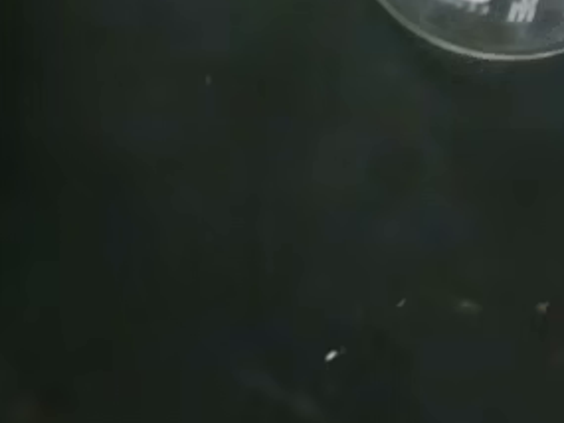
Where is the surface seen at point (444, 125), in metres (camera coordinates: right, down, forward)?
(0.031, -0.016, 0.228)

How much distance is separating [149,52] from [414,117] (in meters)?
0.053

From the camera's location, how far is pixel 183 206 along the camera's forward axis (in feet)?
0.729

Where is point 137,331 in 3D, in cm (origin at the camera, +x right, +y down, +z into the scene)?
(-2.5, 2.1, 21.3)

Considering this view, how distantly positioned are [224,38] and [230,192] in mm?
33

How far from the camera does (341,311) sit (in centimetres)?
21.3

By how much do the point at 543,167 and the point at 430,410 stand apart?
52 millimetres

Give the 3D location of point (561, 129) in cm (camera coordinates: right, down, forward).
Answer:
(5.3, -1.6, 22.7)

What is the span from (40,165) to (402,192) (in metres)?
0.067

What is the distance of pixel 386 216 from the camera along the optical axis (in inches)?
8.68

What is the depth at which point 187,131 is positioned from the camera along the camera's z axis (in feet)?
0.750

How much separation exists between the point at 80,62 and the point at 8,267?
0.043 m

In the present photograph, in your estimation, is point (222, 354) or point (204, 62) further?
point (204, 62)

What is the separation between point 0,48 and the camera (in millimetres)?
237

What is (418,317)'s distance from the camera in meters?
0.212

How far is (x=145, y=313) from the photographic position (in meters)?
0.214

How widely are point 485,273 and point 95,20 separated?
9.0cm

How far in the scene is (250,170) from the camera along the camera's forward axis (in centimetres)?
22.5

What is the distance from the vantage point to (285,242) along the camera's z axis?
0.718 feet

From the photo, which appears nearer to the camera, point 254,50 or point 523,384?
point 523,384
